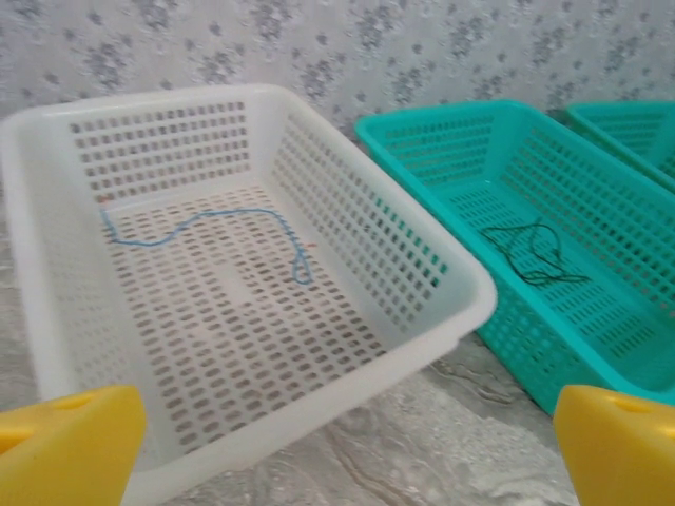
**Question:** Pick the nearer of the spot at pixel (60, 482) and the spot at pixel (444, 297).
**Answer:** The spot at pixel (60, 482).

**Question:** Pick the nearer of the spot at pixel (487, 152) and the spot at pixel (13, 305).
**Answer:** The spot at pixel (13, 305).

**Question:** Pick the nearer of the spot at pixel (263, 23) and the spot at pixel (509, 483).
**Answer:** The spot at pixel (509, 483).

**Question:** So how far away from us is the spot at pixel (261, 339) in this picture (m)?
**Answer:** 0.339 meters.

